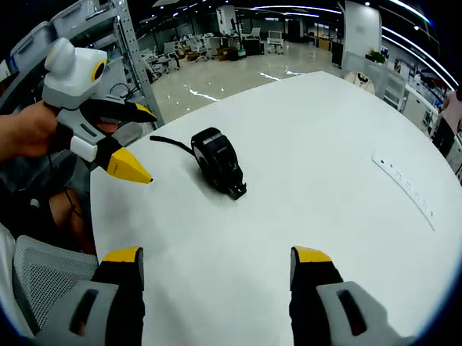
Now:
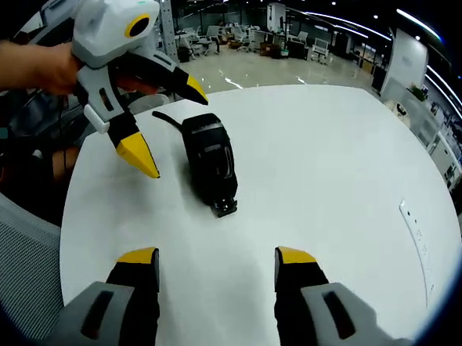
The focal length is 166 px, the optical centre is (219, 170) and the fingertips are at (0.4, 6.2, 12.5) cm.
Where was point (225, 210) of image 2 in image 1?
[239, 192]
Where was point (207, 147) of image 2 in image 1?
[219, 150]
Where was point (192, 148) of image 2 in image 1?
[207, 154]
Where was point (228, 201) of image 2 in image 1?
[239, 186]
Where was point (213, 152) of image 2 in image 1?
[223, 152]
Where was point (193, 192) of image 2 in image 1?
[211, 188]
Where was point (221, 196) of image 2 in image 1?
[232, 184]
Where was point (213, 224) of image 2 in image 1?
[232, 206]
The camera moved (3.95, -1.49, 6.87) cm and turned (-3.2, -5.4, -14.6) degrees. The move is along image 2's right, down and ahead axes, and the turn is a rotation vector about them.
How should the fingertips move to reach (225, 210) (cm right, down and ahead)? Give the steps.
Same point in image 1: (239, 192)
Lens distortion: small
Corrected for the turn = (239, 192) rotated by (3.2, 5.4, 14.6) degrees = (250, 189)
Disparity in x = 250 - 225 = 25 px
Pixels from centre = 250 - 219 = 31 px
Depth = (focal length * move right - pixels from centre * move ahead) / disparity = (166 * 3.95 - 31 * 6.87) / 25 = (655.7 - 212.97) / 25 = 442.73 / 25 = 17.7 cm
Right of the camera = (x - centre x) * depth / focal length = (225 - 219) * 17.7 / 166 = 0.6 cm
Down from the camera = (y - centre y) * depth / focal length = (210 - 170) * 17.7 / 166 = 4.3 cm
From the fingertips = (right, down, depth) - fingertips = (0.6, 4.3, 17.7) - (0.4, 6.2, 12.5) = (0.2, -1.9, 5.2) cm
Between the fingers? no
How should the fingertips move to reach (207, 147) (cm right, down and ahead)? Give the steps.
Same point in image 1: (219, 150)
Lens distortion: small
Corrected for the turn = (219, 150) rotated by (3.2, 5.4, 14.6) degrees = (241, 143)
Disparity in x = 241 - 207 = 34 px
Pixels from centre = 241 - 219 = 22 px
Depth = (focal length * move right - pixels from centre * move ahead) / disparity = (166 * 3.95 - 22 * 6.87) / 34 = (655.7 - 151.14) / 34 = 504.56 / 34 = 14.8 cm
Right of the camera = (x - centre x) * depth / focal length = (207 - 219) * 14.8 / 166 = -1.1 cm
Down from the camera = (y - centre y) * depth / focal length = (147 - 170) * 14.8 / 166 = -2.1 cm
From the fingertips = (right, down, depth) - fingertips = (-1.1, -2.1, 14.8) - (0.4, 6.2, 12.5) = (-1.5, -8.3, 2.3) cm
Between the fingers? no
